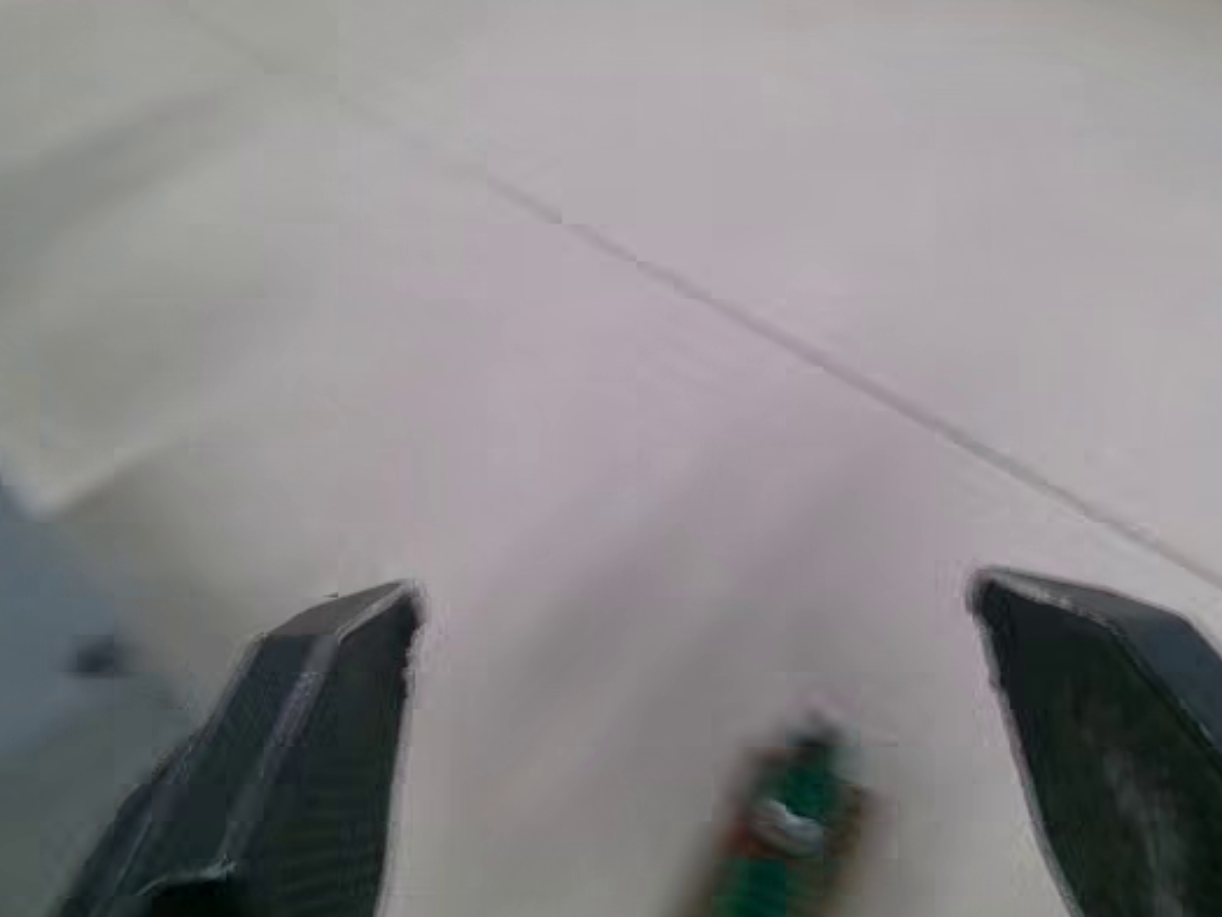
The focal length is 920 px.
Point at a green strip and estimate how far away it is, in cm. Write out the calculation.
Location: (777, 883)
Edges: (728, 829), (841, 878)
Span in pixels = √((841 − 728)² + (878 − 829)²) = 123 px
Actual span ≈ 2.1 cm
Distance = focal length × actual span ÷ span in pixels = 920 × 2.1 ÷ 123 = 15.7 cm
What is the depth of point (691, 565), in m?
0.21
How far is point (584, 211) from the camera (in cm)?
28.9
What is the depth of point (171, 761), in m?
0.07
